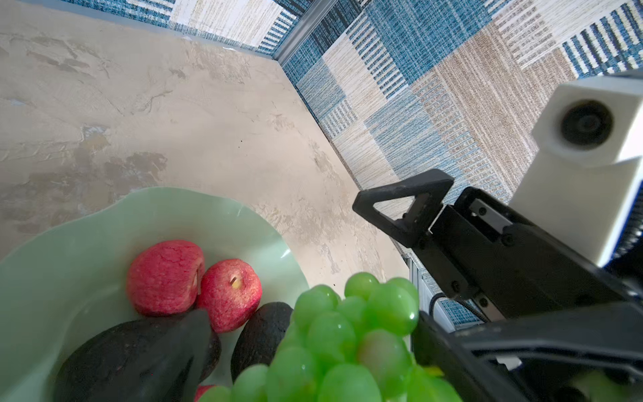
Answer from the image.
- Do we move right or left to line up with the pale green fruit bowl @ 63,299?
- left
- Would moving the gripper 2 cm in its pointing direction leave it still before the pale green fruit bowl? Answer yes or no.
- yes
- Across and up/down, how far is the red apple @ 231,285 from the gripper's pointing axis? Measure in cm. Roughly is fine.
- left: 7 cm, down: 7 cm
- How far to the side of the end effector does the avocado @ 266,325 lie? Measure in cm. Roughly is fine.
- left: 3 cm
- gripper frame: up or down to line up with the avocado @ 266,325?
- down
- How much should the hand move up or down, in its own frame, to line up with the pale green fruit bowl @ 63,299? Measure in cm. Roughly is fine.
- down: 3 cm
